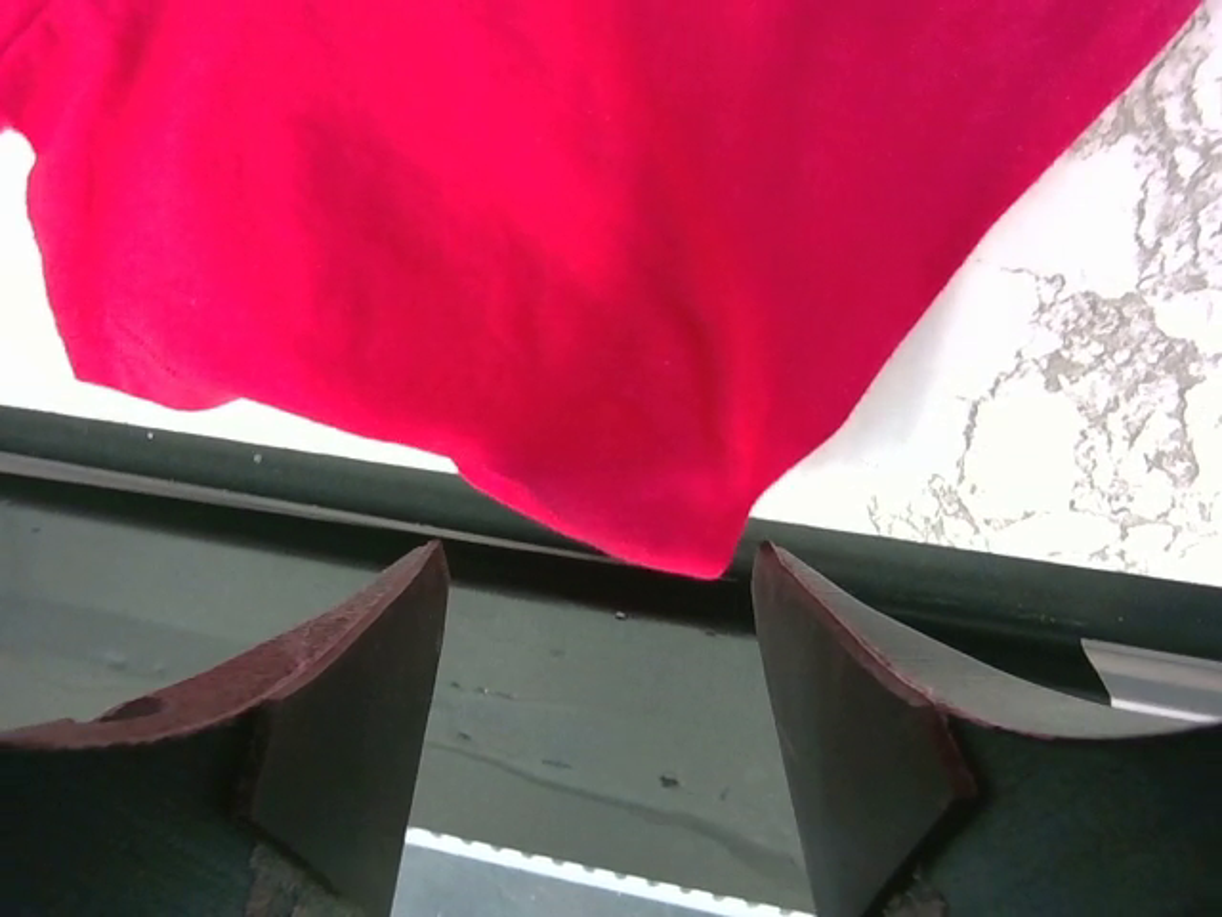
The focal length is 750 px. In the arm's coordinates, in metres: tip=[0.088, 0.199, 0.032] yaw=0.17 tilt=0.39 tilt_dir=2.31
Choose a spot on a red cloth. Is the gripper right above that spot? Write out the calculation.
Red cloth: at (600, 253)
Going straight down, the gripper lands at: (608, 533)
Error right in the picture ~ -0.004 m
Error up in the picture ~ 0.056 m
Picture right, in the arm's axes = (cos(yaw), sin(yaw)) = (cos(0.17), sin(0.17)) = (0.986, 0.169)
Picture up, in the arm's axes = (-sin(yaw), cos(yaw)) = (-0.169, 0.986)
Move = error right * picture right + error up * picture up = -0.004 * (0.986, 0.169) + 0.056 * (-0.169, 0.986) = (-0.013, 0.055) m
Target = tip + move = (0.088, 0.199) + (-0.013, 0.055) = (0.075, 0.254) m
Distance to move = sqrt((-0.013)**2 + 0.055**2) = 0.057 m
Lined up (within 0.02 m)? 0.057 >= 0.02, so no
